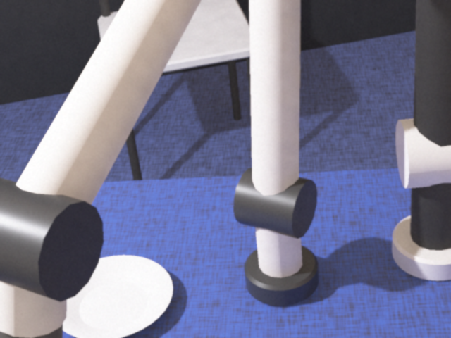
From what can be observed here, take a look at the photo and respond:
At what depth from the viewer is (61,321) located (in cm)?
67.9

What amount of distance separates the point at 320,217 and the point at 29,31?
84.06 inches

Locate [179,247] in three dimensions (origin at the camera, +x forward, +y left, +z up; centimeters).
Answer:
(127.6, 6.7, -11.4)

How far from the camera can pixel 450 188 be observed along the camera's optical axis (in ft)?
3.629

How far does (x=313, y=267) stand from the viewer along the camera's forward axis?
3.801 ft

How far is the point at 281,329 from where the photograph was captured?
3.668ft

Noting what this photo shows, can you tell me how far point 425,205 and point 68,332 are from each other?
1.594 feet

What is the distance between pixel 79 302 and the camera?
1.192 metres

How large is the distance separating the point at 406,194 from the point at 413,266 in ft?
0.620

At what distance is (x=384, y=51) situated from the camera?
11.038 ft

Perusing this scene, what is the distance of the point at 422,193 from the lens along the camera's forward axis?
1.121 m

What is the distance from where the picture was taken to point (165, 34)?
2.401ft

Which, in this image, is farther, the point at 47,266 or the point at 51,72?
the point at 51,72

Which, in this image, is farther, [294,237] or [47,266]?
[294,237]

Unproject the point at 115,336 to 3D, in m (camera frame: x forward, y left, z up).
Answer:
(1.109, 0.138, -0.211)

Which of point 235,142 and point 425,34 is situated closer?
point 425,34

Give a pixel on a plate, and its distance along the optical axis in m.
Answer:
(119, 298), 1.191 m

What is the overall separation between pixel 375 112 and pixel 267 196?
1988 mm
